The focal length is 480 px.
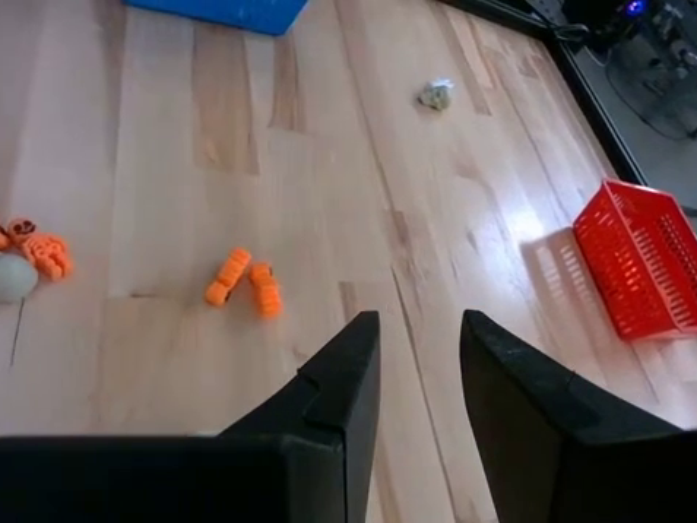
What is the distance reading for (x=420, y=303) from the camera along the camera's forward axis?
13.02 inches

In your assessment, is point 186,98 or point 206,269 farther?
point 186,98

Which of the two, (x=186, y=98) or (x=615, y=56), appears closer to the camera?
(x=186, y=98)

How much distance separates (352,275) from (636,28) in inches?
151.29

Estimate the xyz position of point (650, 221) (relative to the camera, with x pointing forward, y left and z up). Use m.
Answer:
(0.471, -0.314, 0.042)

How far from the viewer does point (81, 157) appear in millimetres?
286

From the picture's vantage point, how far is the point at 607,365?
376 millimetres

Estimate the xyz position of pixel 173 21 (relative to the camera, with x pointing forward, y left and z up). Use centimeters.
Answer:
(37.6, 13.5, 18.5)

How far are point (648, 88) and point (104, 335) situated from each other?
3.885m

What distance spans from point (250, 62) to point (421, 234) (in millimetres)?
195

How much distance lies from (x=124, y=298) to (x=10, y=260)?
0.167 feet

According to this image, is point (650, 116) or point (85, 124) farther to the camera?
point (650, 116)

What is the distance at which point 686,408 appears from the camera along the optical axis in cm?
38.9

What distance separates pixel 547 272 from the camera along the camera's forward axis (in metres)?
0.405

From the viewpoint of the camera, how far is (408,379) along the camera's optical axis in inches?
11.67

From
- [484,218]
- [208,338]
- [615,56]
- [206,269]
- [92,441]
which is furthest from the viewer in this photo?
[615,56]

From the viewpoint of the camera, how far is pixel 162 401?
0.237 m

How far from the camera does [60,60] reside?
0.315m

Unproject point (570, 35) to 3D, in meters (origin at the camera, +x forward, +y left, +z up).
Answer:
(0.664, -0.322, 0.328)

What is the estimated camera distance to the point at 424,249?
36.0 centimetres

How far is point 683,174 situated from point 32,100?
3.282m

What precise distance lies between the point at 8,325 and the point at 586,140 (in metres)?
0.594

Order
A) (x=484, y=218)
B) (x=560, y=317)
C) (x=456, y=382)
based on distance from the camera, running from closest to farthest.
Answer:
(x=456, y=382), (x=560, y=317), (x=484, y=218)
